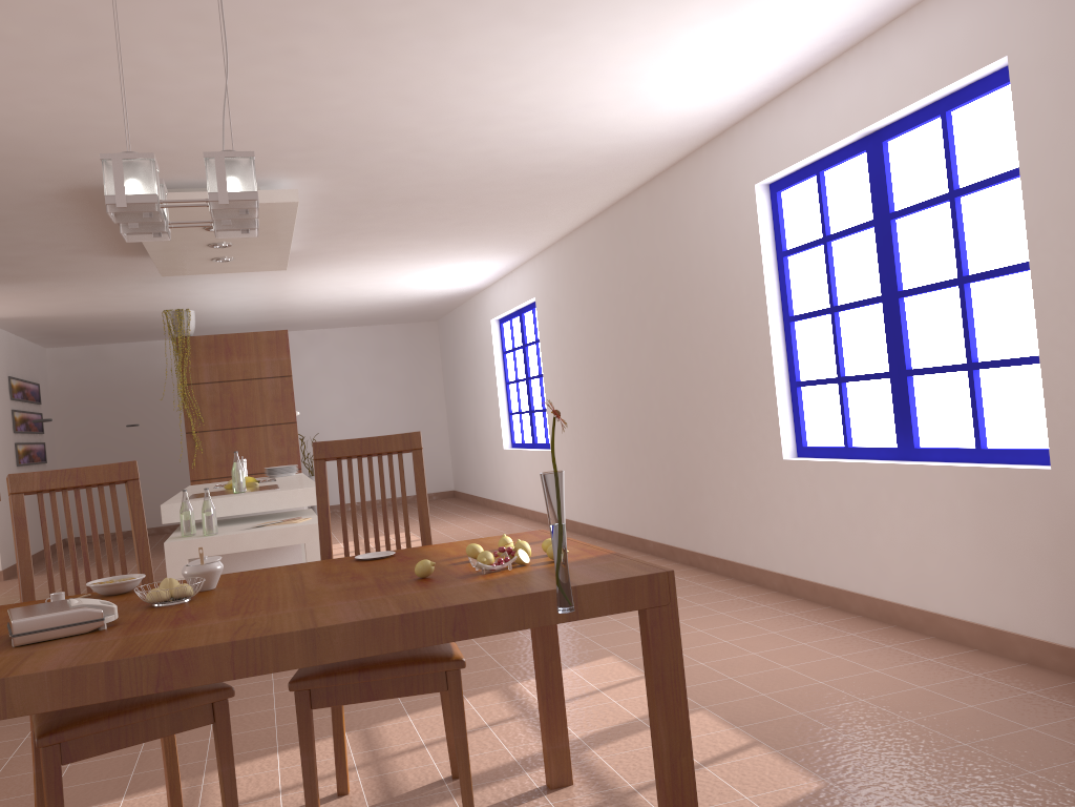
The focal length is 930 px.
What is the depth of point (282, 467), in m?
6.910
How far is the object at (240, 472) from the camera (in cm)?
518.0
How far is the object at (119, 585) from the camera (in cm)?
232.7
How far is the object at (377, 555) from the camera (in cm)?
250.2
